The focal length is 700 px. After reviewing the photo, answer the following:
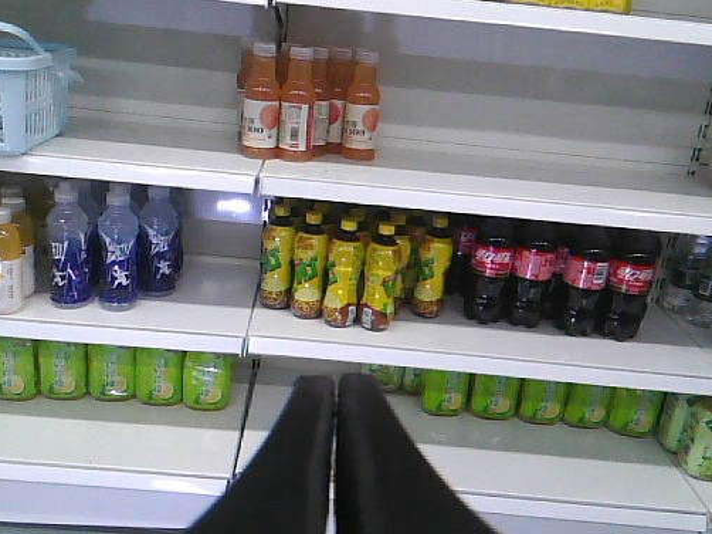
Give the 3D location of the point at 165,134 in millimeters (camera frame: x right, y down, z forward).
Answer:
(-374, -260, 1359)

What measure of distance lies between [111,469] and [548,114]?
3.639 ft

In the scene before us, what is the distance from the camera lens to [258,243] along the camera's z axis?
5.160ft

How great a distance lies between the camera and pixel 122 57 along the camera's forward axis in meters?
1.408

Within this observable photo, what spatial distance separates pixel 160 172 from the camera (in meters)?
1.132

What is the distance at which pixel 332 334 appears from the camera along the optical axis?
1.294 metres

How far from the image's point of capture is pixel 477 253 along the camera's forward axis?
54.02 inches

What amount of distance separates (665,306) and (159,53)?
47.88 inches

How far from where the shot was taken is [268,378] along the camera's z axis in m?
1.615

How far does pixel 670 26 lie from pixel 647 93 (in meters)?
0.423

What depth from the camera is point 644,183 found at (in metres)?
1.383

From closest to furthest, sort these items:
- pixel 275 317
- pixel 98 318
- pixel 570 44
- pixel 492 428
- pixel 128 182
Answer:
pixel 128 182 < pixel 98 318 < pixel 275 317 < pixel 570 44 < pixel 492 428

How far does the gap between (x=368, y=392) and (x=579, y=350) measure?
4.354 feet

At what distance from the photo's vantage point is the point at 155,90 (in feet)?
4.696

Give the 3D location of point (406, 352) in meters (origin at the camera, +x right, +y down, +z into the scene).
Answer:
(0.090, 0.155, 1.273)

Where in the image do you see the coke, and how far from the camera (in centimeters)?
(531,274), 137.2 centimeters

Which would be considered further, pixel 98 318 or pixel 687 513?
pixel 687 513

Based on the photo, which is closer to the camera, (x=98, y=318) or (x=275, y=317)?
(x=98, y=318)
